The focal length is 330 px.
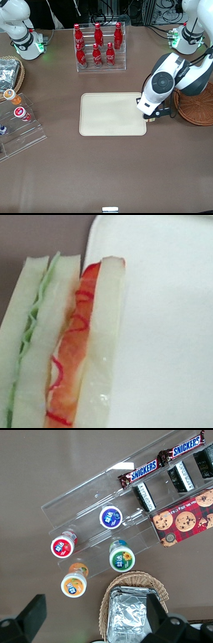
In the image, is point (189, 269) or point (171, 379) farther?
point (171, 379)

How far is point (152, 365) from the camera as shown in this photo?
318mm

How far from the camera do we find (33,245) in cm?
29.2

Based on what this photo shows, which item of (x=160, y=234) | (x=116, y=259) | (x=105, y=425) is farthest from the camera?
(x=160, y=234)

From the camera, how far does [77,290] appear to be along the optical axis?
15.2 cm

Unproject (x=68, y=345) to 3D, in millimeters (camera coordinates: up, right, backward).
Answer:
(-10, -16, -131)

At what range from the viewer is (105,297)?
0.147 metres

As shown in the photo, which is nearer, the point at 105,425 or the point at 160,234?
the point at 105,425

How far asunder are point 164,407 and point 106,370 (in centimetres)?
22.0

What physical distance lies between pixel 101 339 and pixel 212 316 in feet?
0.642

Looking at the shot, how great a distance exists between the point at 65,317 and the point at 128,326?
17.0cm

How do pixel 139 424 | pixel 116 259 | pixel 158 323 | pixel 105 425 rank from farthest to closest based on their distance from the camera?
pixel 139 424
pixel 158 323
pixel 116 259
pixel 105 425

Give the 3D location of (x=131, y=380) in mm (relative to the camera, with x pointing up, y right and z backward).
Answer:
(-59, 24, -322)

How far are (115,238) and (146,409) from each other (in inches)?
6.68

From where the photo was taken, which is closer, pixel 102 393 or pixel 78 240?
pixel 102 393

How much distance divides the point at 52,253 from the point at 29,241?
0.074 feet

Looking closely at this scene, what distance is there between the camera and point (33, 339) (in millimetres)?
134

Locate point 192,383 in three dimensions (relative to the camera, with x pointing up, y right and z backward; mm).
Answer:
(-61, 84, -323)

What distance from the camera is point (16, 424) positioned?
114mm

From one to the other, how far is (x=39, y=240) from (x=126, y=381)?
0.156 m

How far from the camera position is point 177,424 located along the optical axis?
1.101 feet

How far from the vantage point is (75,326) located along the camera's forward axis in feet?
0.451

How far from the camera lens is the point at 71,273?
15.8 centimetres
